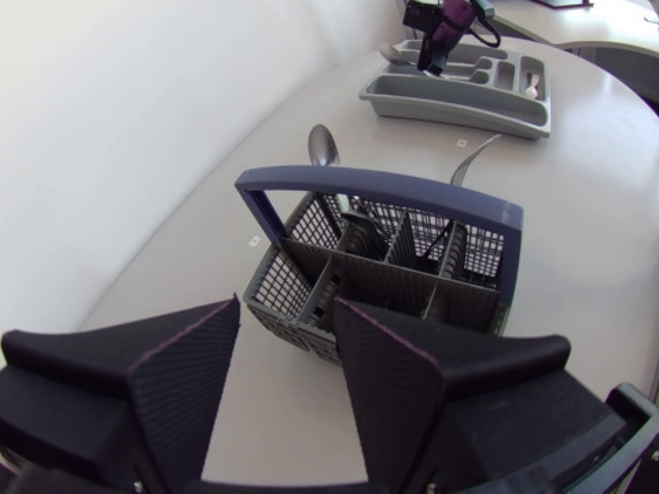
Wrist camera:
depth from camera for point (437, 228)
Give it in mm.
=> 288
Give me the depth of point (532, 207). Give it in mm.
=> 358
closer one? point (297, 224) / point (186, 41)
=> point (297, 224)
How far into the scene is point (242, 283), counting from the camera, in mm?
=> 450
distance camera point (128, 69)
Give it in mm.
=> 439
How far from the camera would you say point (337, 279) is, in mm?
=> 298
